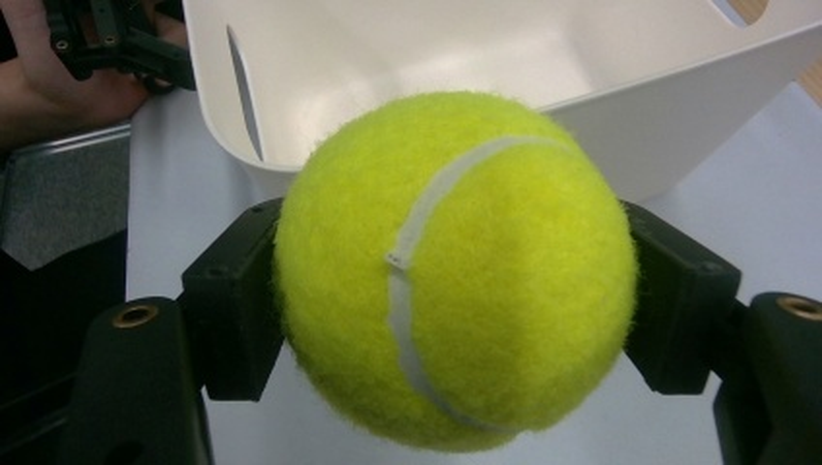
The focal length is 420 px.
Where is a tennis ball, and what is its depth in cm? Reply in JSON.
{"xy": [454, 264], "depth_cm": 6.2}
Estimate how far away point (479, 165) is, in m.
0.065
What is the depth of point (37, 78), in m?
0.263
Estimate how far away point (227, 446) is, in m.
0.230
